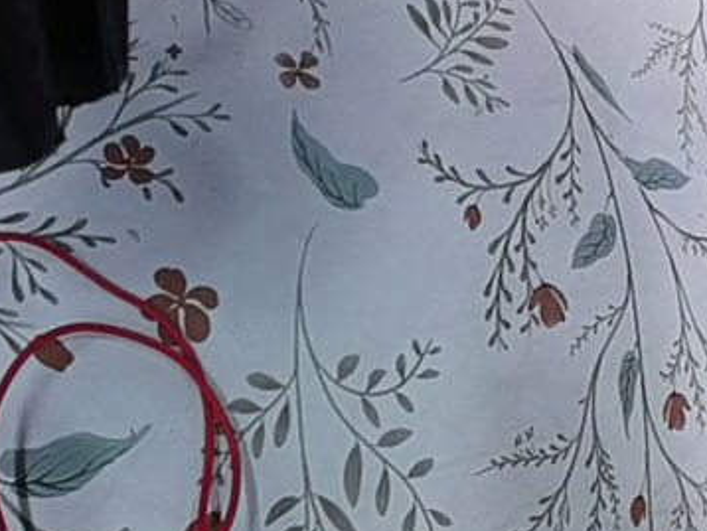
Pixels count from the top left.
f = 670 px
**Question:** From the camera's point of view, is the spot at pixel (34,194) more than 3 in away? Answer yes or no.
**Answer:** yes

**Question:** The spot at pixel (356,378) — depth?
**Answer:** around 5.9 in

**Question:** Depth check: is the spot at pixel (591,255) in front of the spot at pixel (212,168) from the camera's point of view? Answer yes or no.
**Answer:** no

